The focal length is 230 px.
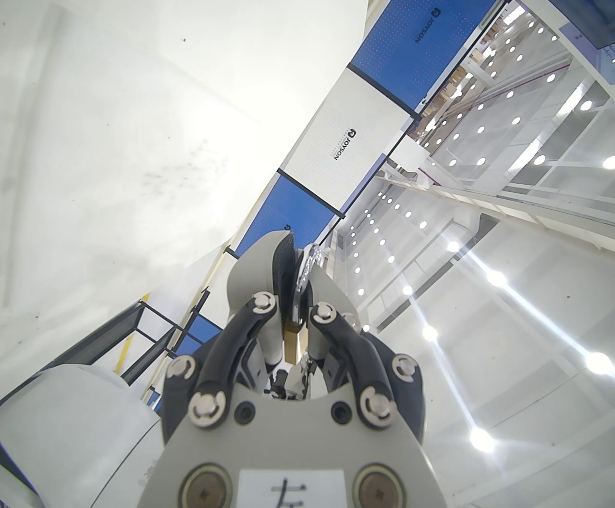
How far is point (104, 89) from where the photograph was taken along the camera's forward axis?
121 millimetres

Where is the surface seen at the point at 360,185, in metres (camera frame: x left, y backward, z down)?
(-0.820, -3.106, -0.931)

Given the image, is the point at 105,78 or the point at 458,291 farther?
the point at 458,291

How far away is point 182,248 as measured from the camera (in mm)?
396

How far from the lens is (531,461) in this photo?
4552mm

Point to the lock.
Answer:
(291, 338)

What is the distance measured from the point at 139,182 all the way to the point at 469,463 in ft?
30.280

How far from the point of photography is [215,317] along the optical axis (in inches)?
191.26

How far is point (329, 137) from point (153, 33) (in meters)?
3.160

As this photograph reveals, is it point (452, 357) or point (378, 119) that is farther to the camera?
point (452, 357)

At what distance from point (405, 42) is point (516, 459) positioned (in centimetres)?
868.1

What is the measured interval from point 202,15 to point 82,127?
10.7 centimetres

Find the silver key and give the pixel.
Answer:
(306,268)

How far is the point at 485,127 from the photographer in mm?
8984

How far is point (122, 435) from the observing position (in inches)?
13.54

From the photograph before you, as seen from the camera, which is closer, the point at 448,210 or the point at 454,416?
the point at 454,416

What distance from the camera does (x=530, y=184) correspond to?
6873mm

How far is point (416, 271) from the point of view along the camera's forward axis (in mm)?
8895

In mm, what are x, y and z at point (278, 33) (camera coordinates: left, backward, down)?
(21, -222, -224)
